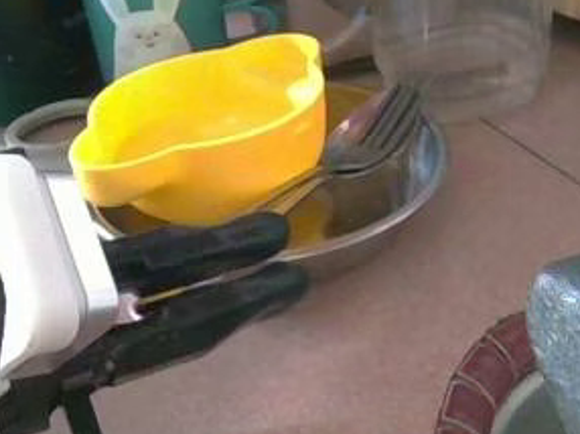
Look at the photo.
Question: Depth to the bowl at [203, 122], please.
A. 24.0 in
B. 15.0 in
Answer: B

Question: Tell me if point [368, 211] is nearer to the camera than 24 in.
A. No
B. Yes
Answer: B

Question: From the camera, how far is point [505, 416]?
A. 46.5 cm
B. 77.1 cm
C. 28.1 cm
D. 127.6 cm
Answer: C

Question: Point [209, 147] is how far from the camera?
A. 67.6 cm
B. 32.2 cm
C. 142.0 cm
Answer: B

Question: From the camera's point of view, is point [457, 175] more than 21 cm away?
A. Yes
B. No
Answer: A

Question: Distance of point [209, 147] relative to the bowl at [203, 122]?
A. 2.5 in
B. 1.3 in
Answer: A

